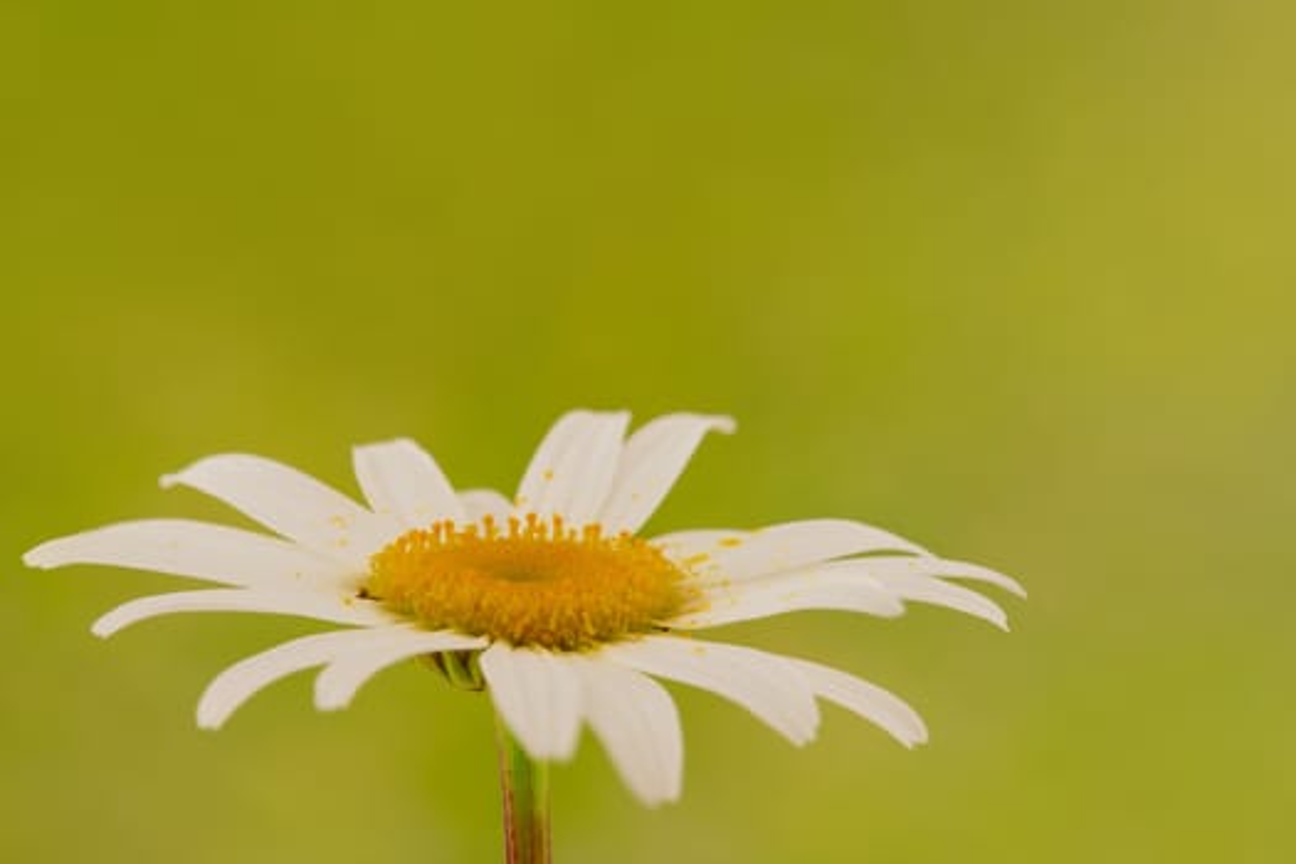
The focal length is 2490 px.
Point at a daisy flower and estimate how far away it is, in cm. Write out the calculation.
Location: (529, 588)
Opposite edges: (33, 551), (1003, 625)
Span in pixels = sqrt((1003 - 33)^2 + (625 - 551)^2) = 973 px
Real span: about 4.8 cm
Distance = focal length * real span / span in pixels = 2490 * 4.8 / 973 = 12.3 cm
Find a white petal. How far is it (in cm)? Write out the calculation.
Location: (196, 554)
Opposite edges: (23, 556), (354, 573)
Span in pixels = sqrt((354 - 23)^2 + (573 - 556)^2) = 331 px
Real span: about 1.7 cm
Distance = focal length * real span / span in pixels = 2490 * 1.7 / 331 = 12.8 cm
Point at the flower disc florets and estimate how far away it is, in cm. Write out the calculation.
Location: (529, 583)
Opposite edges: (371, 571), (692, 593)
Span in pixels = sqrt((692 - 371)^2 + (593 - 571)^2) = 322 px
Real span: about 1.6 cm
Distance = focal length * real span / span in pixels = 2490 * 1.6 / 322 = 12.4 cm
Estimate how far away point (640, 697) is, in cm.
10.9
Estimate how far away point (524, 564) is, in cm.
12.4
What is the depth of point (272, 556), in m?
0.126
